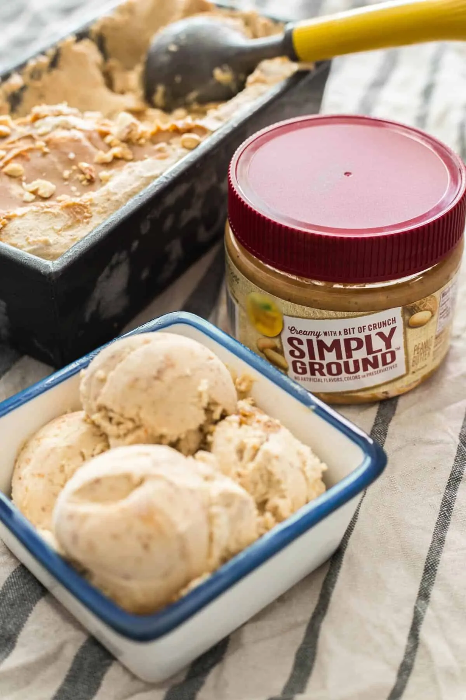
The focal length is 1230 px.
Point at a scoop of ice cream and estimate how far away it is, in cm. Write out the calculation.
Position in the image: (150, 524)
Edges: (55, 526), (256, 518)
Span in pixels = √((256 - 55)² + (526 - 518)²) = 201 px
Physical span ≈ 5.8 cm
Depth = focal length · physical span / span in pixels = 1230 · 5.8 / 201 = 35.5 cm
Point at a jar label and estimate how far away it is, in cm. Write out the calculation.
Position in the image: (344, 339)
Edges: (230, 324), (446, 351)
Span in pixels = √((446 - 230)² + (351 - 324)²) = 218 px
Physical span ≈ 7.9 cm
Depth = focal length · physical span / span in pixels = 1230 · 7.9 / 218 = 44.6 cm
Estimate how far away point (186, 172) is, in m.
0.49
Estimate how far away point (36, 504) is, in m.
0.39
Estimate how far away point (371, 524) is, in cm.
42.9
